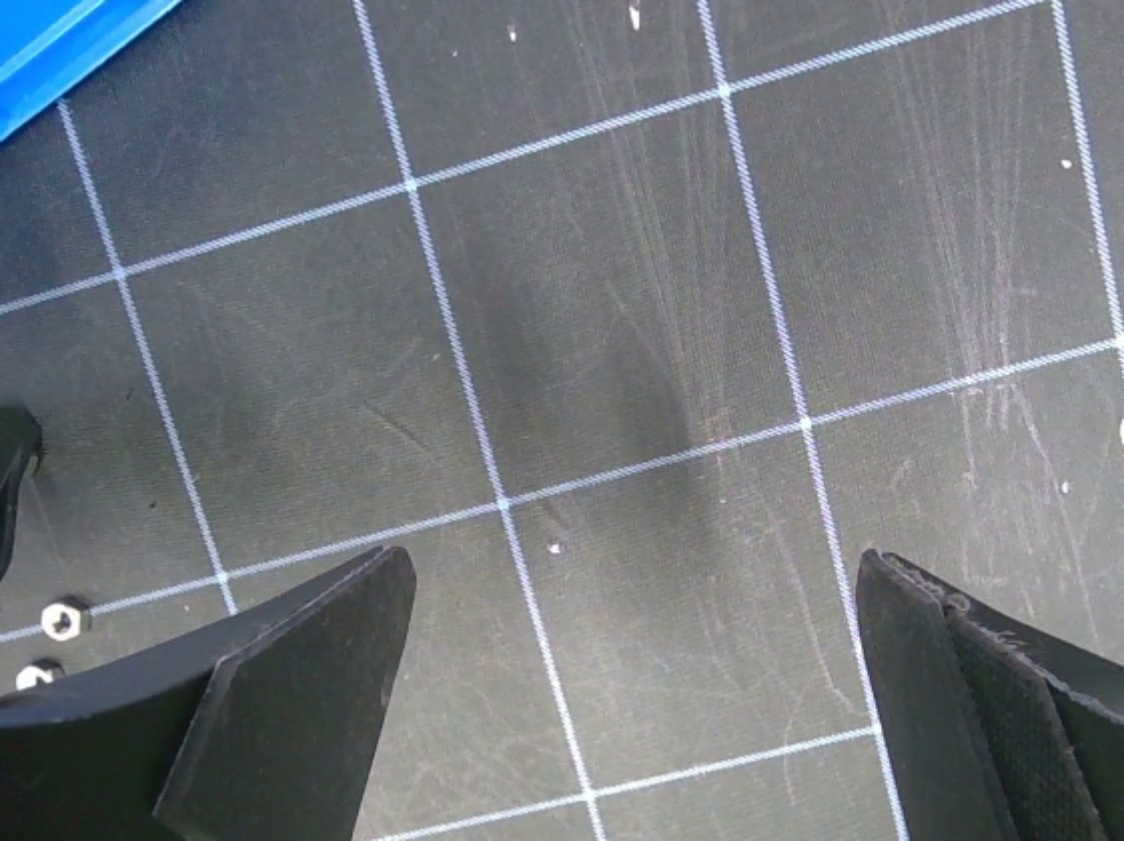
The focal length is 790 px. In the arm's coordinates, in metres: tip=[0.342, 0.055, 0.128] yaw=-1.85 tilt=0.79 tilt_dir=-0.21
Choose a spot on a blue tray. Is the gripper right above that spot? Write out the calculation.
Blue tray: pixel (55, 41)
Going straight down, the gripper lands at: (659, 504)
Gap right in the picture ≈ -0.181 m
Gap up in the picture ≈ 0.142 m
Picture right, in the arm's axes = (cos(yaw), sin(yaw)) = (cos(-1.85), sin(-1.85)) = (-0.276, -0.961)
Picture up, in the arm's axes = (-sin(yaw), cos(yaw)) = (0.961, -0.276)
Move = gap right × picture right + gap up × picture up = -0.181 × (-0.276, -0.961) + 0.142 × (0.961, -0.276) = (0.186, 0.135) m
Goal = tip + move = (0.342, 0.055) + (0.186, 0.135) = (0.528, 0.190) m
Distance to move = √(0.186² + 0.135²) = 0.230 m
Lined up (within 0.02 m)? 0.230 ≥ 0.02, so no
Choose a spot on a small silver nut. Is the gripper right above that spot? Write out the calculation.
Small silver nut: pixel (65, 619)
Going straight down, the gripper lands at: (659, 504)
Gap right in the picture ≈ -0.212 m
Gap up in the picture ≈ -0.043 m
Picture right, in the arm's axes = (cos(yaw), sin(yaw)) = (cos(-1.85), sin(-1.85)) = (-0.276, -0.961)
Picture up, in the arm's axes = (-sin(yaw), cos(yaw)) = (0.961, -0.276)
Move = gap right × picture right + gap up × picture up = -0.212 × (-0.276, -0.961) + (-0.043) × (0.961, -0.276) = (0.017, 0.216) m
Goal = tip + move = (0.342, 0.055) + (0.017, 0.216) = (0.359, 0.271) m
Distance to move = √(0.017² + 0.216²) = 0.217 m
Lined up (within 0.02 m)? 0.217 ≥ 0.02, so no
